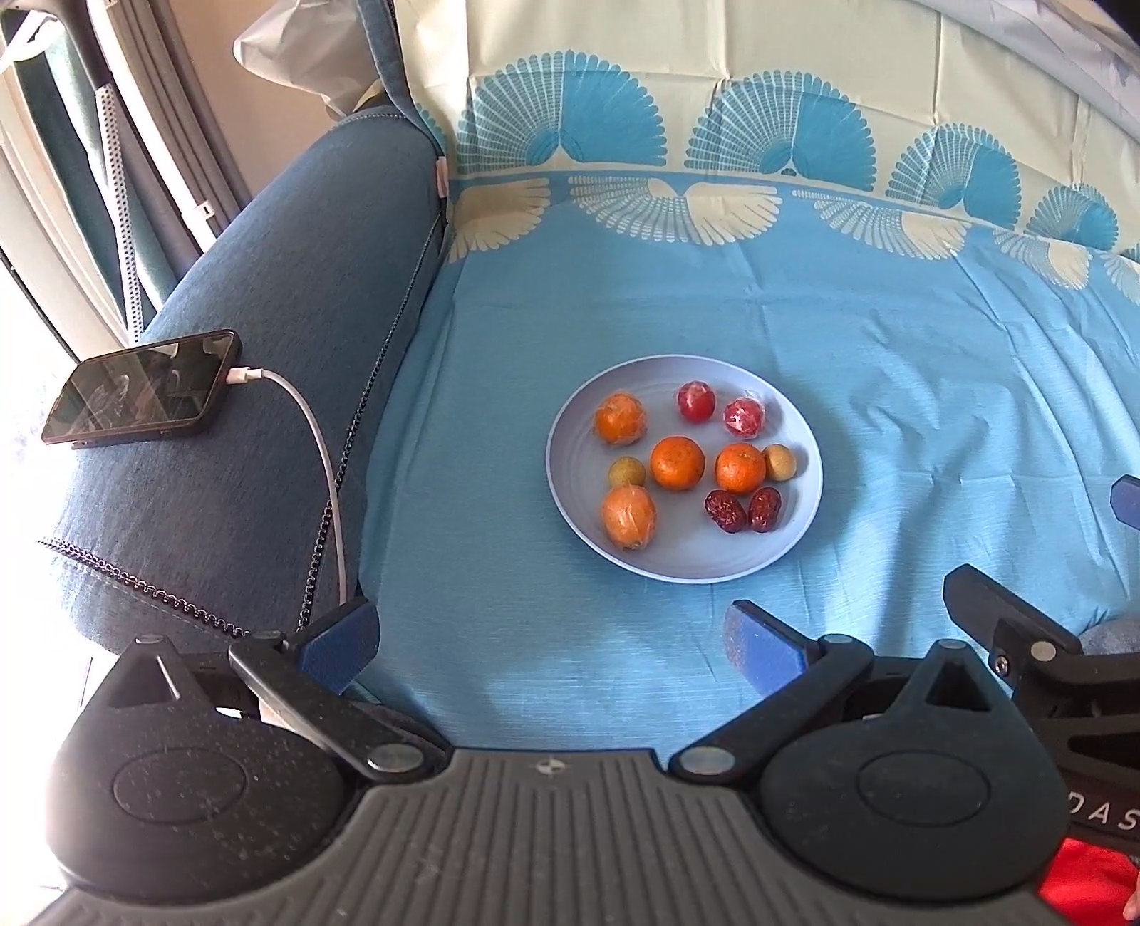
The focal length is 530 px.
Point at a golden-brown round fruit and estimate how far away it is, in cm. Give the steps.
Pixel: (627, 506)
Opposite edges: (622, 485), (636, 548)
Span in pixels = √((636 − 622)² + (548 − 485)²) = 65 px
Physical span ≈ 4.1 cm
Depth = focal length × physical span ÷ span in pixels = 530 × 4.1 ÷ 65 = 33.4 cm
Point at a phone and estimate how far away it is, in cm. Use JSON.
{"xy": [160, 390], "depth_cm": 25.2}
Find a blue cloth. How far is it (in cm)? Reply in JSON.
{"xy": [967, 397], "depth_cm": 38.4}
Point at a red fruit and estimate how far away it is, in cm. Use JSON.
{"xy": [695, 397], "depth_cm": 38.9}
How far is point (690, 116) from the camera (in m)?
0.53
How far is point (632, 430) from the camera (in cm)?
37.8
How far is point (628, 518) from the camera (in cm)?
32.8
